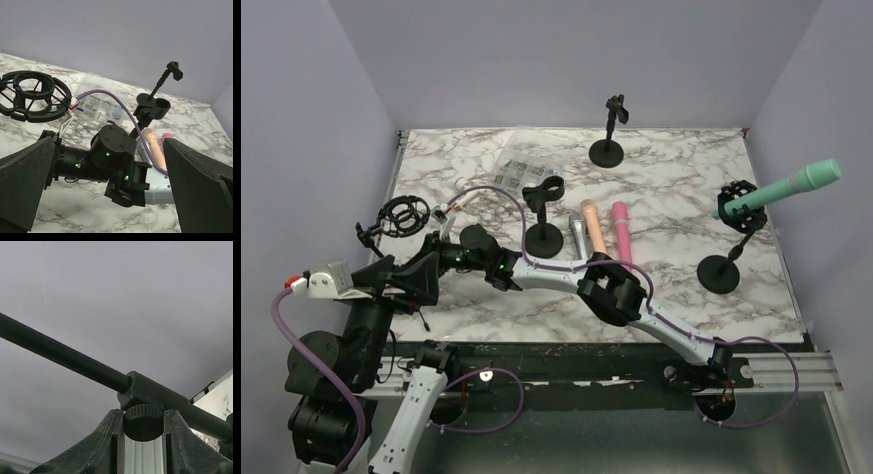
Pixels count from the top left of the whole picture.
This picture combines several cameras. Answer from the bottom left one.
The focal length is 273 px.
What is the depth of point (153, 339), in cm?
34.1
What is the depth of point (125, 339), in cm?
34.0
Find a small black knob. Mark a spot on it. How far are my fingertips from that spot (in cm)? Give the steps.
Where the fingertips would meet: pixel (146, 416), depth: about 14.9 cm
Small black knob: pixel (143, 427), depth: about 13.5 cm
Ahead = object depth - fingertip depth = 13.5 - 14.9 = -1.4 cm
Right of the fingertips: about -0.1 cm
Down from the fingertips: about 0.4 cm
Distance = sqrt(ahead^2 + right^2 + down^2) = sqrt((-1.4)^2 + (-0.1)^2 + 0.4^2) = 1.5 cm
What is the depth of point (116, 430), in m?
0.11
